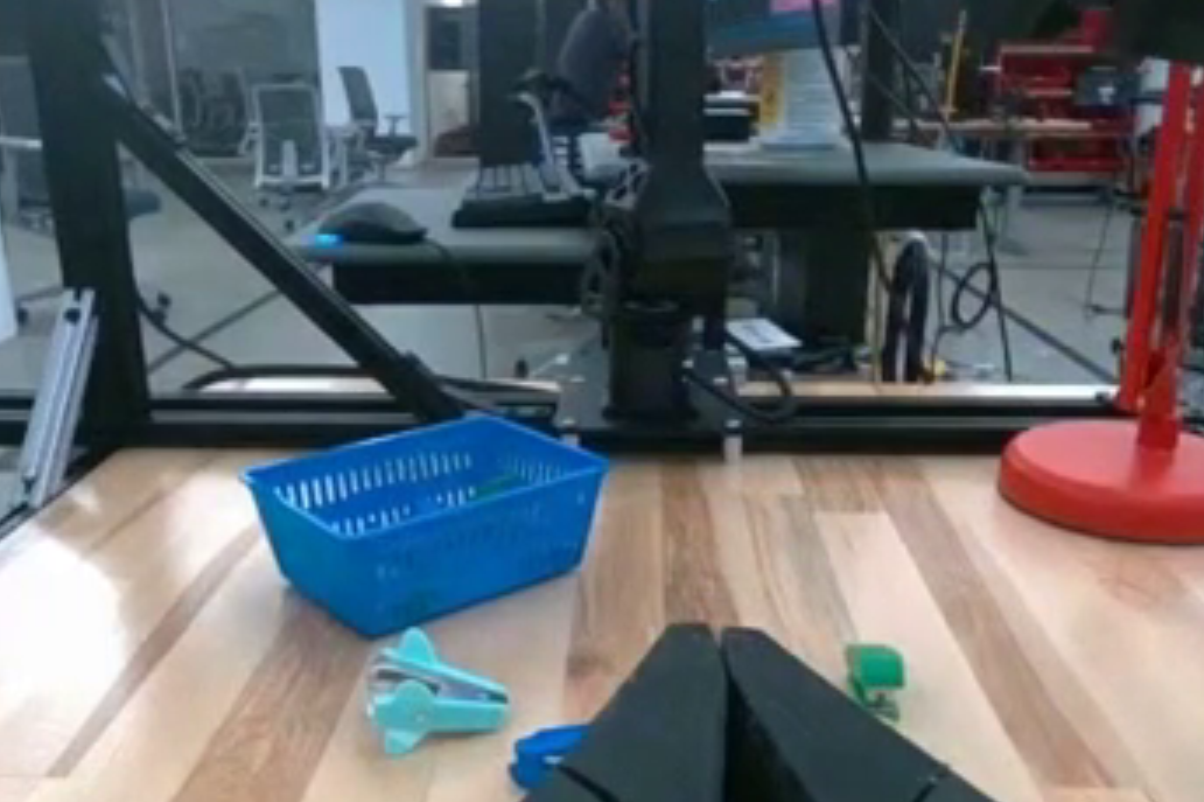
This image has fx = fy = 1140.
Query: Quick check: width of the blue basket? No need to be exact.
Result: 16 cm.
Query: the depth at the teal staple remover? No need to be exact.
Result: 43 cm.
